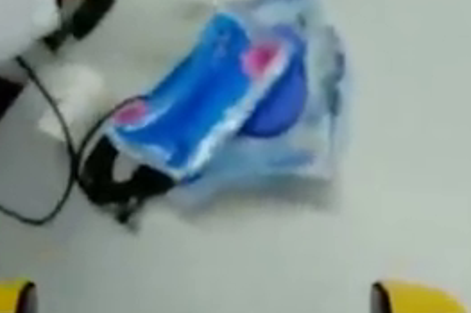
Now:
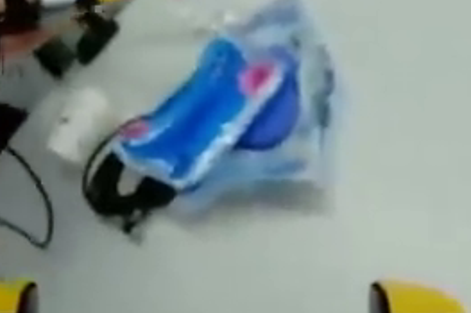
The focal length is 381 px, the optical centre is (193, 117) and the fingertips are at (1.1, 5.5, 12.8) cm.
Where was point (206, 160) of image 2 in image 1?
[207, 148]
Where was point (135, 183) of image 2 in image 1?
[130, 170]
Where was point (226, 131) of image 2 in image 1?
[229, 116]
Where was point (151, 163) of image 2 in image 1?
[147, 150]
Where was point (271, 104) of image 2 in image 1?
[276, 88]
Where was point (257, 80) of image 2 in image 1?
[262, 62]
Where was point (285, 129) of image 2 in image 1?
[292, 116]
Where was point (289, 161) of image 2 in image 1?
[295, 153]
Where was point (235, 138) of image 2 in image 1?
[238, 124]
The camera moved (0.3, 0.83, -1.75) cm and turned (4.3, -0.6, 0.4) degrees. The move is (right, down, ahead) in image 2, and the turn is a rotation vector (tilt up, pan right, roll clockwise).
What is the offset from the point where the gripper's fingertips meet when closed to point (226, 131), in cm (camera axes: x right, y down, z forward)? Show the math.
Match in image 1: (229, 116)
Lens distortion: small
Corrected for the turn = (229, 116) rotated by (-4.3, 0.6, -0.4) degrees = (233, 144)
Disparity in y = 144 - 131 = 13 px
Pixels from centre = 144 - 117 = 27 px
Depth = (focal length * move down - pixels from centre * move ahead) / disparity = (381 * 0.83 - 27 * (-1.75)) / 13 = (316.23 - (-47.25)) / 13 = 363.48 / 13 = 28.0 cm
Right of the camera = (x - centre x) * depth / focal length = (226 - 193) * 28.0 / 381 = 2.4 cm
Down from the camera = (y - centre y) * depth / focal length = (131 - 117) * 28.0 / 381 = 1.0 cm
Offset = (right, down, depth) - fingertips = (2.4, 1.0, 28.0) - (1.1, 5.5, 12.8) = (1.3, -4.5, 15.2) cm
If I closed now, would that point be between the fingertips? no
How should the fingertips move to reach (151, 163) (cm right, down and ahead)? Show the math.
Match in image 1: (147, 150)
Lens distortion: small
Corrected for the turn = (147, 150) rotated by (-4.3, 0.6, -0.4) degrees = (151, 179)
Disparity in y = 179 - 163 = 16 px
Pixels from centre = 179 - 117 = 62 px
Depth = (focal length * move down - pixels from centre * move ahead) / disparity = (381 * 0.83 - 62 * (-1.75)) / 16 = (316.23 - (-108.5)) / 16 = 424.73 / 16 = 26.5 cm
Right of the camera = (x - centre x) * depth / focal length = (151 - 193) * 26.5 / 381 = -2.9 cm
Down from the camera = (y - centre y) * depth / focal length = (163 - 117) * 26.5 / 381 = 3.2 cm
Offset = (right, down, depth) - fingertips = (-2.9, 3.2, 26.5) - (1.1, 5.5, 12.8) = (-4.0, -2.3, 13.7) cm
If I closed now, would that point be between the fingertips? no
